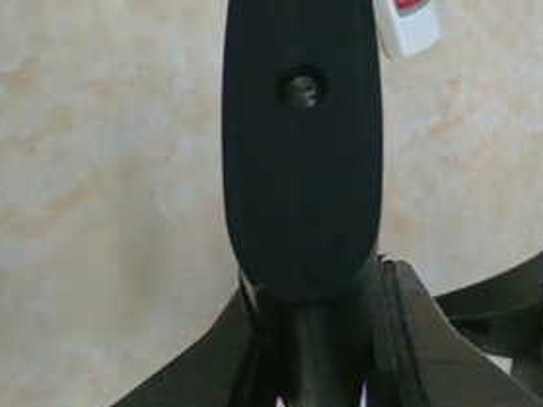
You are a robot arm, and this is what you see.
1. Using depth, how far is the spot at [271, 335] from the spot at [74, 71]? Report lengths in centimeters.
It comes to 30.1 centimeters.
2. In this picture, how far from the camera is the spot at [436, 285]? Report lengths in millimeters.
573 millimeters from the camera.
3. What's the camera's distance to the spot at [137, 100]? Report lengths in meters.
Maybe 0.399 meters.
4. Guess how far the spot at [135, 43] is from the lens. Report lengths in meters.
Depth: 0.400 meters.
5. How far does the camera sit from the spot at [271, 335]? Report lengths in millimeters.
It's about 97 millimeters away.
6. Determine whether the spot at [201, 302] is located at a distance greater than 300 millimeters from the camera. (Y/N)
Y
